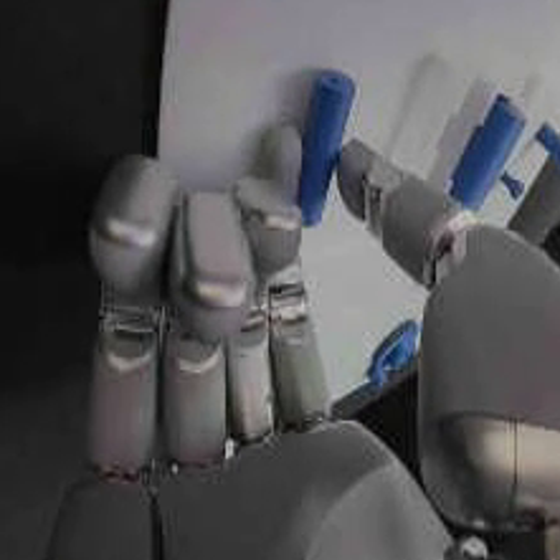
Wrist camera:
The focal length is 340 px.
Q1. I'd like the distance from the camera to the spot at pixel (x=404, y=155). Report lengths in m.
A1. The camera is separated from the spot at pixel (x=404, y=155) by 0.168 m.

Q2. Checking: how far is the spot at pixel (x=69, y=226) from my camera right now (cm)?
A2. The spot at pixel (x=69, y=226) is at a depth of 11.3 cm.

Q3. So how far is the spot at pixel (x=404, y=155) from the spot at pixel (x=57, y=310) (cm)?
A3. Between the spot at pixel (x=404, y=155) and the spot at pixel (x=57, y=310), the distance is 17.8 cm.

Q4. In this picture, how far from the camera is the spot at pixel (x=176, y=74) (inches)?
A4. In this image, the depth of the spot at pixel (x=176, y=74) is roughly 3.7 in.

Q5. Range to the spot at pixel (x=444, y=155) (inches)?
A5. The distance from the camera to the spot at pixel (x=444, y=155) is 7.3 in.

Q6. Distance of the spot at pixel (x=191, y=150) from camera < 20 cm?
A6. yes

